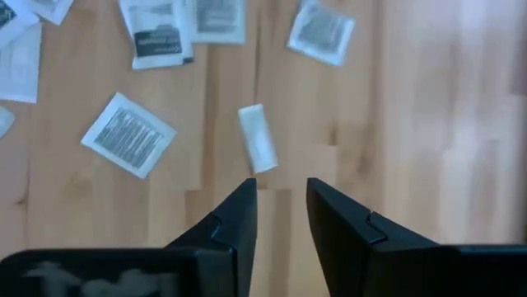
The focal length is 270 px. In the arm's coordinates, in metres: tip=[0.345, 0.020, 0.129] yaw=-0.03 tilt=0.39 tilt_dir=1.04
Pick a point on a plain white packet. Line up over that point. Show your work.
Plain white packet: pixel (154, 17)
Going straight down, the gripper lands at: (244, 164)
Gap right in the image ≈ -0.076 m
Gap up in the image ≈ 0.123 m
Image right, in the arm's axes = (cos(yaw), sin(yaw)) = (cos(-0.03), sin(-0.03)) = (1.000, -0.030)
Image up, in the arm's axes = (-sin(yaw), cos(yaw)) = (0.030, 1.000)
Move = gap right · image right + gap up · image up = -0.076 · (1.000, -0.030) + 0.123 · (0.030, 1.000) = (-0.072, 0.125) m
New position = tip + move = (0.345, 0.020) + (-0.072, 0.125) = (0.273, 0.145) m
Length of the move = √((-0.072)² + 0.125²) = 0.144 m
Already lined up (within 0.02 m)? 0.144 ≥ 0.02, so no
